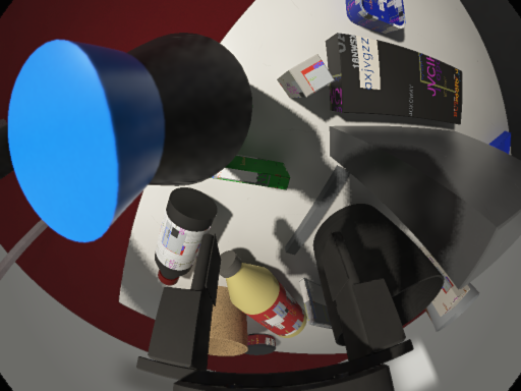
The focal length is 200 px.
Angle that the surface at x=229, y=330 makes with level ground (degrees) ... 89
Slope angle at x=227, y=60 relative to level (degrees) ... 64
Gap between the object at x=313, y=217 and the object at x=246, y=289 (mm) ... 32
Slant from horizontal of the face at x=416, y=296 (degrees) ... 89
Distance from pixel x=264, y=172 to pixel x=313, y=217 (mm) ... 91
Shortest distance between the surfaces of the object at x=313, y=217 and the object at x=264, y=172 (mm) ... 51
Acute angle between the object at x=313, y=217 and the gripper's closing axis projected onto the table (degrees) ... 66
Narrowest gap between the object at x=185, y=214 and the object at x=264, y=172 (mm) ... 37
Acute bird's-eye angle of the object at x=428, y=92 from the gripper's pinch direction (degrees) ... 6
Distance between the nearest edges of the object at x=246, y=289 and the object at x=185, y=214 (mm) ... 21
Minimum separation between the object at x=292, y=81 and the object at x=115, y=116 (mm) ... 26
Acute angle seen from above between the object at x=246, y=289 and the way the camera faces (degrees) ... 24
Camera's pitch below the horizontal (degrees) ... 62
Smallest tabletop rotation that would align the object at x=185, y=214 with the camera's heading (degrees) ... 33
